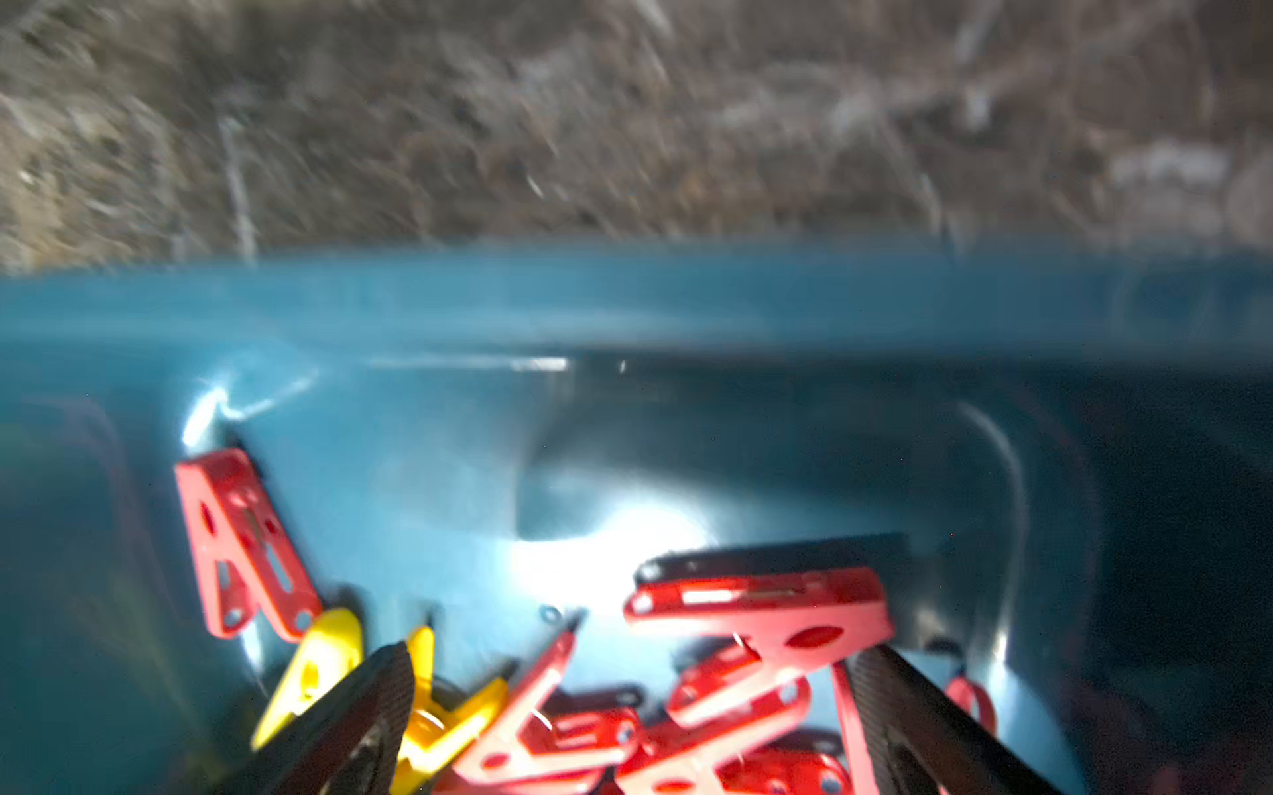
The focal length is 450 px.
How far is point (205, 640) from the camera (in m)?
0.141
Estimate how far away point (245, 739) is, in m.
0.148
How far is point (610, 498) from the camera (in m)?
0.107
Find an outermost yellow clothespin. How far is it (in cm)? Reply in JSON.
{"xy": [329, 652], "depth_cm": 12.9}
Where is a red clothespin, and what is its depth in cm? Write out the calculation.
Pixel: (232, 520)
Edges: (228, 449), (263, 610)
Apparent span = √((263 - 228)² + (610 - 449)²) = 165 px
Physical span ≈ 4.4 cm
Distance = focal length · physical span / apparent span = 450 · 4.4 / 165 = 12.0 cm
